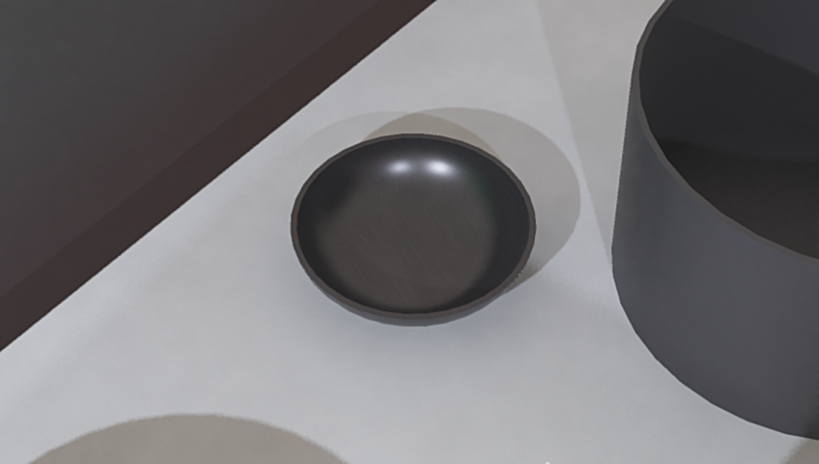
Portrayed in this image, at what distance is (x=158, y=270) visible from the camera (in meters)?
0.714

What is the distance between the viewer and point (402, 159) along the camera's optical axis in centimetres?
73.6

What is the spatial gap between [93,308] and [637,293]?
25.1cm

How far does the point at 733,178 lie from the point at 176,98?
0.292m

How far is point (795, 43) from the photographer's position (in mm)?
732

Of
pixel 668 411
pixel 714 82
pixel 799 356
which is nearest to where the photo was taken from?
pixel 799 356

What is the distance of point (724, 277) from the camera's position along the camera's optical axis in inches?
23.70

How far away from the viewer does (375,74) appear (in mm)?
801

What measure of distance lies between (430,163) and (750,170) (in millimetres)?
161

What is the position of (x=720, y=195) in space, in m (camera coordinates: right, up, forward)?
(0.153, 0.018, 0.739)

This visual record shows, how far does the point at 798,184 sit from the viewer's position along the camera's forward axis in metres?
0.744

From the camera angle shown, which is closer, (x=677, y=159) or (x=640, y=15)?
(x=677, y=159)

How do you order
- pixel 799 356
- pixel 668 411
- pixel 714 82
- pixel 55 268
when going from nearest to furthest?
pixel 799 356, pixel 668 411, pixel 714 82, pixel 55 268

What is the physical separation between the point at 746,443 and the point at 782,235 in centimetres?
12.0

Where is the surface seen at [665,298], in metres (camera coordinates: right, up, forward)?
(0.110, -0.028, 0.645)

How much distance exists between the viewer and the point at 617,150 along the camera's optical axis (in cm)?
76.5

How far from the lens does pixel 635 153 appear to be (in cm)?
63.0

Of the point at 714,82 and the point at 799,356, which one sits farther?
the point at 714,82

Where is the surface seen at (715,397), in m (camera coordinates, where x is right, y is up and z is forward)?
(0.134, -0.073, 0.659)

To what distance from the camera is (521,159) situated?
2.495 feet

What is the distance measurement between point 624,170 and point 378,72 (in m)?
0.189

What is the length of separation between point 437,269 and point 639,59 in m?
0.142

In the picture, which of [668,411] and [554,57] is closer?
[668,411]
